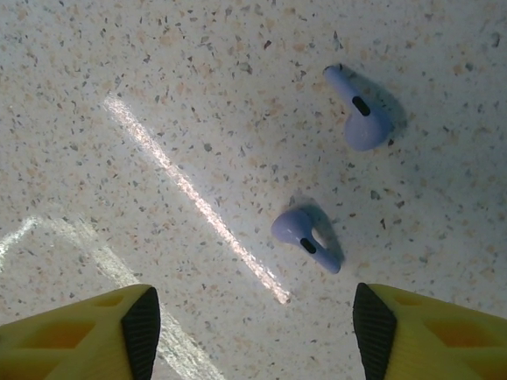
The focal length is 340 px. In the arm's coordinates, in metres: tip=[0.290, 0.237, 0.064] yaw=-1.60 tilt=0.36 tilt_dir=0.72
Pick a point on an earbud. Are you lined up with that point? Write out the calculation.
Earbud: pixel (369, 126)
Where the gripper would land: (283, 239)
Offset right in the image ≈ 0.030 m
Offset up in the image ≈ 0.044 m
Image right, in the arm's axes = (cos(yaw), sin(yaw)) = (cos(-1.60), sin(-1.60)) = (-0.029, -1.000)
Image up, in the arm's axes = (-sin(yaw), cos(yaw)) = (1.000, -0.029)
Move = offset right · image right + offset up · image up = 0.030 · (-0.029, -1.000) + 0.044 · (1.000, -0.029) = (0.043, -0.031) m
Target = tip + move = (0.290, 0.237) + (0.043, -0.031) = (0.333, 0.206) m
Distance to move = √(0.043² + (-0.031)²) = 0.053 m
Lined up (within 0.02 m)? 0.053 ≥ 0.02, so no
